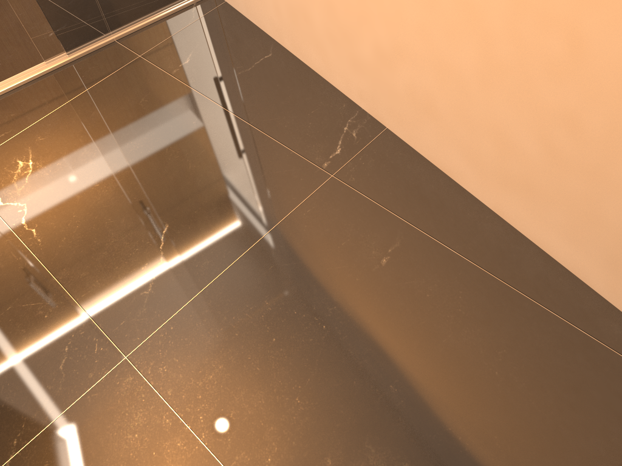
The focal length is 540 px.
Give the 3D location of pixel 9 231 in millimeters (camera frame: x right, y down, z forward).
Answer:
(-1197, -6, 2139)

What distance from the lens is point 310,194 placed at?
2.07 meters

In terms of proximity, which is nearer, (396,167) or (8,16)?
(396,167)

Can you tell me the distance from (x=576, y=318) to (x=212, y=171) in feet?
4.71

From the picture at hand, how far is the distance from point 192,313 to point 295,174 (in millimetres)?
687

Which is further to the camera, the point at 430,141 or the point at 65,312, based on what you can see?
the point at 430,141

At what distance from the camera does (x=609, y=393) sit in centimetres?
151

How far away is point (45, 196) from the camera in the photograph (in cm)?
223

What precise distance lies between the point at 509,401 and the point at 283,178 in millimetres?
1145

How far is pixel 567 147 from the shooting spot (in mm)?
1474

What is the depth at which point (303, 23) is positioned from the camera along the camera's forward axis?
92.7 inches

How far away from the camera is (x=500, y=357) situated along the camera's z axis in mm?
1609

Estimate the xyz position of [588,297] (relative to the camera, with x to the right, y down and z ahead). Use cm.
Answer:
(87, 20, 169)

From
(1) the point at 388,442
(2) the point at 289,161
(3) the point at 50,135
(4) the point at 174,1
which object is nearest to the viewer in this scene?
(1) the point at 388,442

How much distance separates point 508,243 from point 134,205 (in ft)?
4.65

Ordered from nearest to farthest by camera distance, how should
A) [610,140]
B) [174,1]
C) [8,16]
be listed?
[610,140], [174,1], [8,16]

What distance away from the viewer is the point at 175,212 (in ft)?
6.88

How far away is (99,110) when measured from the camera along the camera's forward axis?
99.4 inches

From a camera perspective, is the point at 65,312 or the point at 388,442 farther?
the point at 65,312

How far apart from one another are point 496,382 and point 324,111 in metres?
1.33

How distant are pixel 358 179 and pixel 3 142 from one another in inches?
65.0

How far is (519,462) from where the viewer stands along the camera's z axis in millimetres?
1436

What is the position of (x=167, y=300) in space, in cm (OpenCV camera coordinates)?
(-50, 23, 186)
